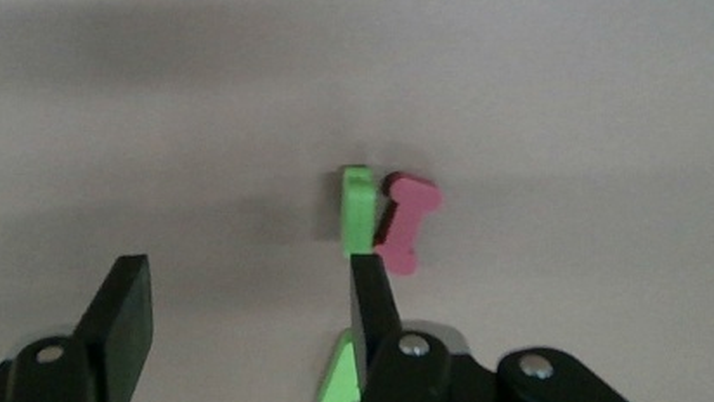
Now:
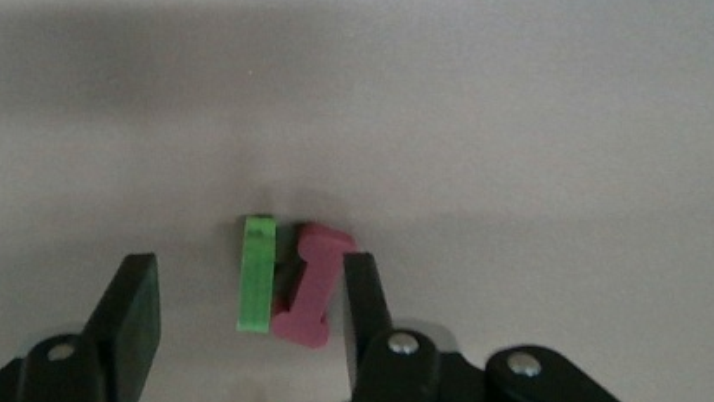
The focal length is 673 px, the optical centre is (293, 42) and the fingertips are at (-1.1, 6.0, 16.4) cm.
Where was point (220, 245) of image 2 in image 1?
[322, 190]
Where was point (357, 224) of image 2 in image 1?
[442, 173]
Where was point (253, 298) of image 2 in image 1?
[356, 232]
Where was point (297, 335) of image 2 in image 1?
[390, 264]
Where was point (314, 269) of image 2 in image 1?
[404, 209]
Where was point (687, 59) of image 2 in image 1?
out of view
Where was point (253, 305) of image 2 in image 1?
[356, 238]
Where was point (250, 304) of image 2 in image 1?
[353, 237]
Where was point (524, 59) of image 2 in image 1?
[581, 29]
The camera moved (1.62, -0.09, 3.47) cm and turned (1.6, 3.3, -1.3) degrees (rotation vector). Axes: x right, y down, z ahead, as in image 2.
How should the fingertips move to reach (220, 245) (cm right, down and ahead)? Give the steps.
Same point in image 1: (322, 190)
Lens distortion: small
With the camera's turn undone = (322, 190) rotated by (-1.6, -3.3, 1.3) degrees = (280, 210)
Disparity in x = 280 - 220 = 60 px
Pixels from centre = 280 - 293 = -13 px
Depth = (focal length × move right - pixels from centre × move ahead) / disparity = (673 × 1.62 - (-13) × 3.47) / 60 = (1090.26 - (-45.11)) / 60 = 1135.37 / 60 = 18.9 cm
Right of the camera = (x - centre x) × depth / focal length = (220 - 293) × 18.9 / 673 = -2.1 cm
Down from the camera = (y - centre y) × depth / focal length = (245 - 42) × 18.9 / 673 = 5.7 cm
From the fingertips = (right, down, depth) - fingertips = (-2.1, 5.7, 18.9) - (-1.1, 6.0, 16.4) = (-1.0, -0.3, 2.5) cm
Between the fingers? no
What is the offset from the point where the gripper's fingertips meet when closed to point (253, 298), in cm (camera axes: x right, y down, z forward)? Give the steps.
Same point in image 1: (356, 232)
Lens distortion: small
With the camera's turn undone = (356, 232) rotated by (-1.6, -3.3, 1.3) degrees = (313, 253)
Disparity in x = 313 - 253 = 60 px
Pixels from centre = 313 - 293 = 20 px
Depth = (focal length × move right - pixels from centre × move ahead) / disparity = (673 × 1.62 - 20 × 3.47) / 60 = (1090.26 - 69.4) / 60 = 1020.86 / 60 = 17.0 cm
Right of the camera = (x - centre x) × depth / focal length = (253 - 293) × 17.0 / 673 = -1.0 cm
Down from the camera = (y - centre y) × depth / focal length = (298 - 42) × 17.0 / 673 = 6.5 cm
From the fingertips = (right, down, depth) - fingertips = (-1.0, 6.5, 17.0) - (-1.1, 6.0, 16.4) = (0.1, 0.5, 0.6) cm
Between the fingers? maybe
